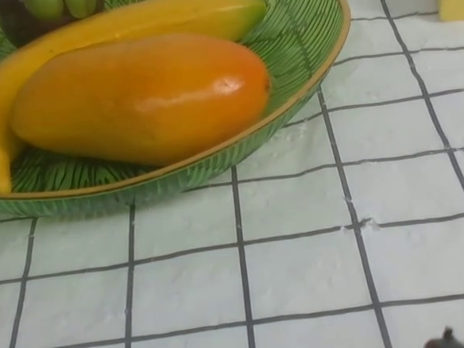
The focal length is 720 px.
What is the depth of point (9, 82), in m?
0.36
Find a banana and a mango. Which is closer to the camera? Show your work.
Banana: pixel (220, 13), depth ≈ 39.4 cm
Mango: pixel (142, 100), depth ≈ 31.0 cm
Comparison: 31.0 < 39.4
Answer: mango
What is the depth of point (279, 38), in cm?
40.7
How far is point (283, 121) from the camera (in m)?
0.32
